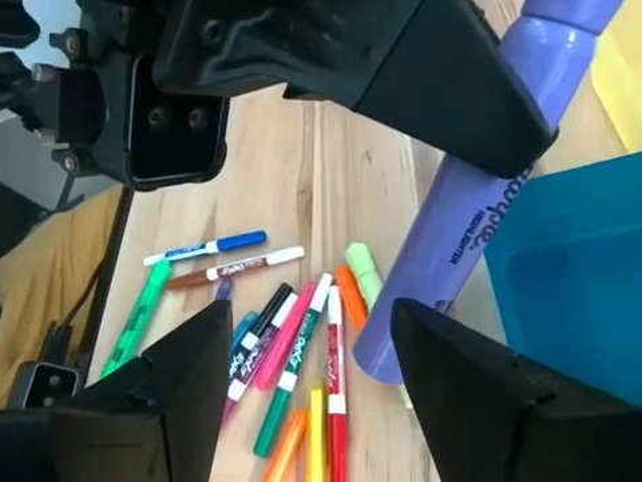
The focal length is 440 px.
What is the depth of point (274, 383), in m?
0.318
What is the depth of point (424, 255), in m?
0.097
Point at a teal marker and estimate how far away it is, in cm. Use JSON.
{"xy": [274, 417], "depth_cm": 29.8}
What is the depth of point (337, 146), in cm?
39.4
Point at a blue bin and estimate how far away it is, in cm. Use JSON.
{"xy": [593, 252], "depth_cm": 26.1}
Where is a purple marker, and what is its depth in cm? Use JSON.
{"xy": [551, 38], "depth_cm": 7.7}
